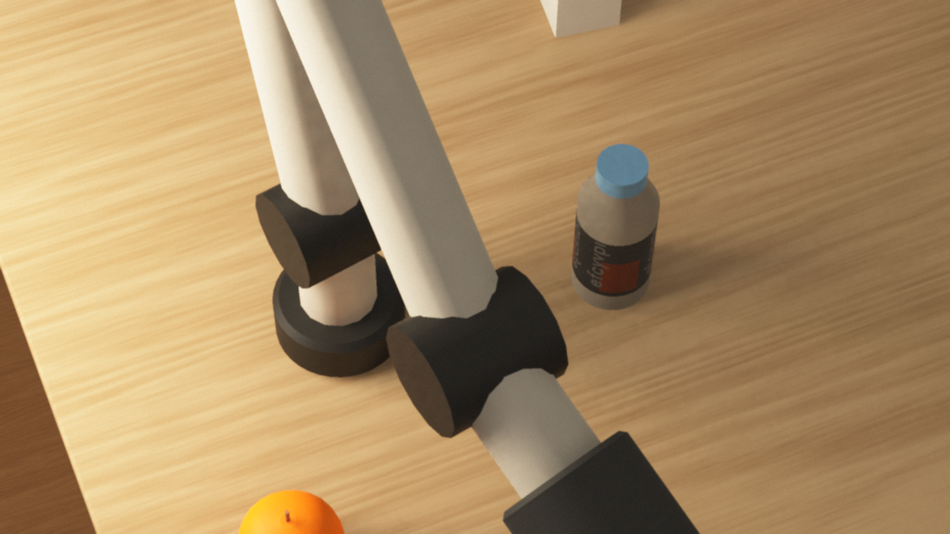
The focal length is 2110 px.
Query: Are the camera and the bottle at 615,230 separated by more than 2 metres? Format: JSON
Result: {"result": false}
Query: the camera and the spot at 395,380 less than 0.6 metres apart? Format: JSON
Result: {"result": false}
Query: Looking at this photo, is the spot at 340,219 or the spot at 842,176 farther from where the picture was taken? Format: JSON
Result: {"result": "spot at 842,176"}
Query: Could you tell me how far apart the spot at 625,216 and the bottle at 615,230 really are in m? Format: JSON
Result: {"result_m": 0.01}
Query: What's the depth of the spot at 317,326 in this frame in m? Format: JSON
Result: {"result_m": 1.24}
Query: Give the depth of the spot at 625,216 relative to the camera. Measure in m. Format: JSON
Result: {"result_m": 1.22}
